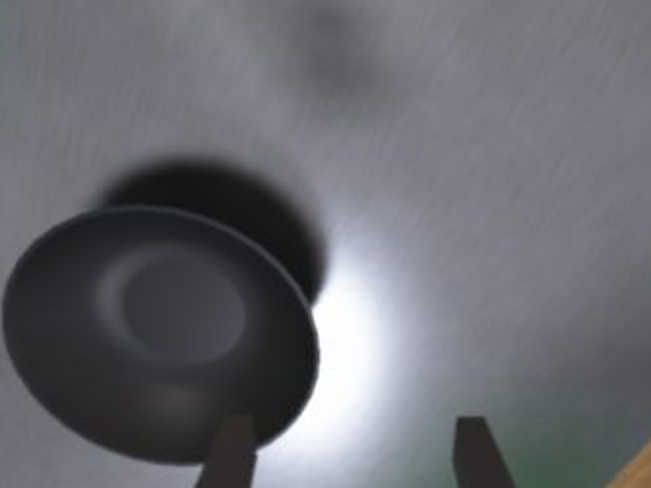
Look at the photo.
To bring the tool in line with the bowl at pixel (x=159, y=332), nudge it left.
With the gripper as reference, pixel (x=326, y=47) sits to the left.
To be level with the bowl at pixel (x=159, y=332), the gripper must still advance 195 millimeters.
